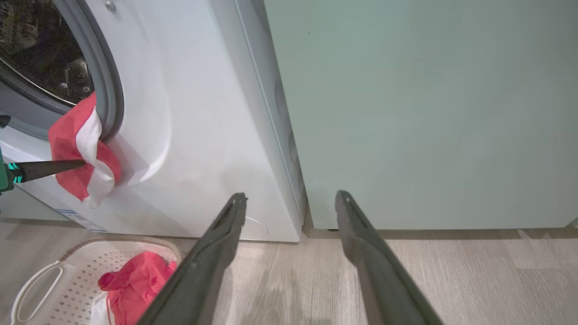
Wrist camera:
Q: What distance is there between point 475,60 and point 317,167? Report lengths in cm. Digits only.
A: 18.5
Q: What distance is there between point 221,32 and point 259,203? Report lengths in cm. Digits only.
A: 25.5
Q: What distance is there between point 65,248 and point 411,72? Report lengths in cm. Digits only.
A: 94.1
